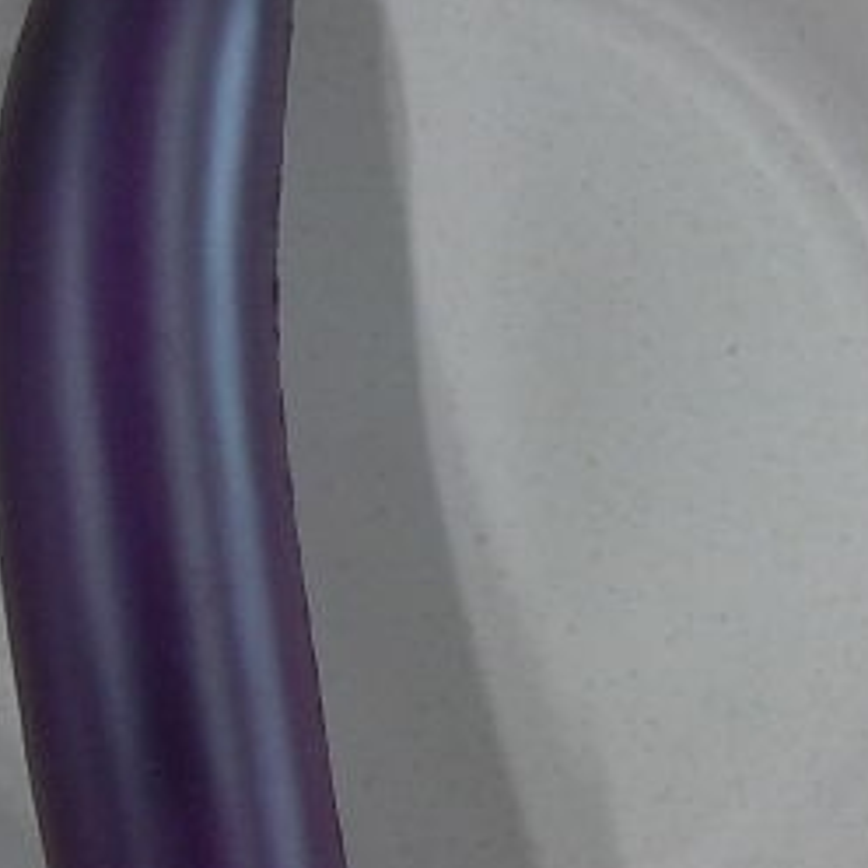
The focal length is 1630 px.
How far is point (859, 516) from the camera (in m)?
0.263
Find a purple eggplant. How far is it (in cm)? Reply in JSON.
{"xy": [141, 495], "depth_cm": 21.9}
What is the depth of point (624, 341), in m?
0.267
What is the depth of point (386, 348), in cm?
26.6
